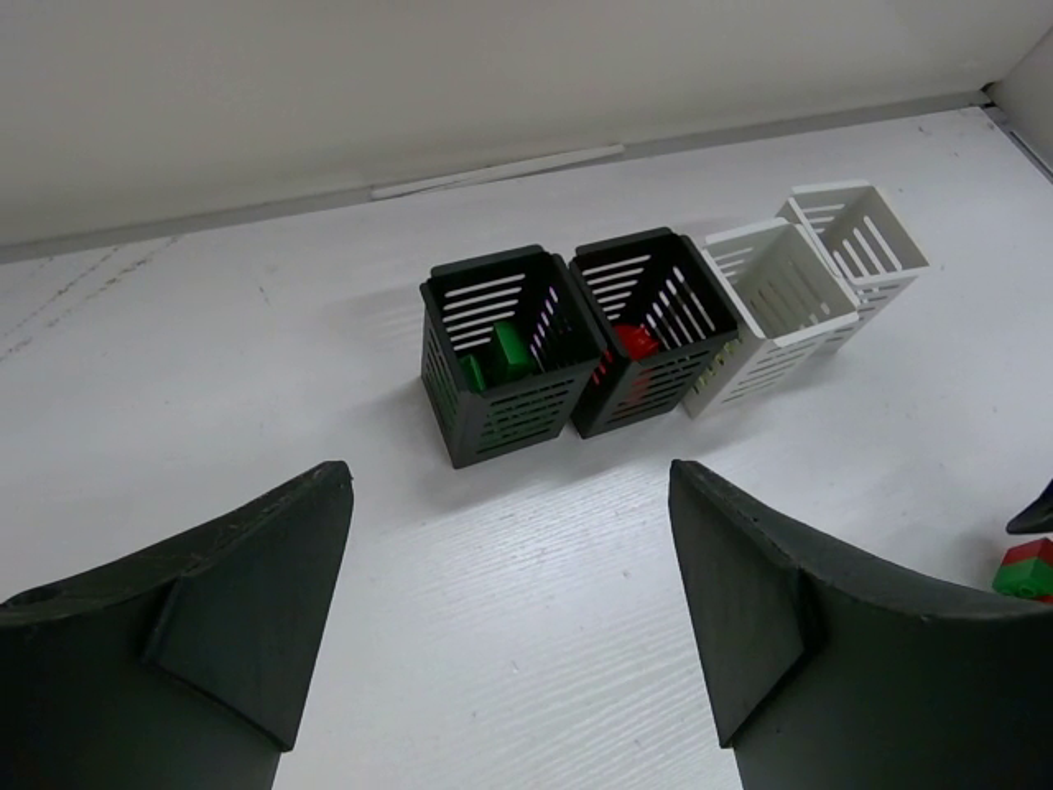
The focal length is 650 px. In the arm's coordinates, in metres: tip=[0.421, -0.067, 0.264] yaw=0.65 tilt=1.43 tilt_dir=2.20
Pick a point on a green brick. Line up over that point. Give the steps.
Green brick: pixel (1022, 580)
Where the gripper would land: (445, 656)
Gap right in the picture ≈ 0.379 m
Gap up in the picture ≈ 0.052 m
Picture right, in the arm's axes = (cos(yaw), sin(yaw)) = (cos(0.65), sin(0.65)) = (0.796, 0.605)
Picture up, in the arm's axes = (-sin(yaw), cos(yaw)) = (-0.605, 0.796)
Move = gap right × picture right + gap up × picture up = 0.379 × (0.796, 0.605) + 0.052 × (-0.605, 0.796) = (0.270, 0.271) m
Target = tip + move = (0.421, -0.067) + (0.270, 0.271) = (0.691, 0.204) m
Length of the move = √(0.270² + 0.271²) = 0.383 m
Lined up before the move (within 0.02 m)? 0.383 ≥ 0.02, so no
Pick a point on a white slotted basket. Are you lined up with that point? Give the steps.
White slotted basket: pixel (849, 221)
Where the gripper would land: (445, 656)
Gap right in the picture ≈ 0.279 m
Gap up in the picture ≈ 0.301 m
Picture right, in the arm's axes = (cos(yaw), sin(yaw)) = (cos(0.65), sin(0.65)) = (0.796, 0.605)
Picture up, in the arm's axes = (-sin(yaw), cos(yaw)) = (-0.605, 0.796)
Move = gap right × picture right + gap up × picture up = 0.279 × (0.796, 0.605) + 0.301 × (-0.605, 0.796) = (0.040, 0.408) m
Target = tip + move = (0.421, -0.067) + (0.040, 0.408) = (0.461, 0.341) m
Length of the move = √(0.040² + 0.408²) = 0.410 m
Lined up (within 0.02 m)? 0.410 ≥ 0.02, so no
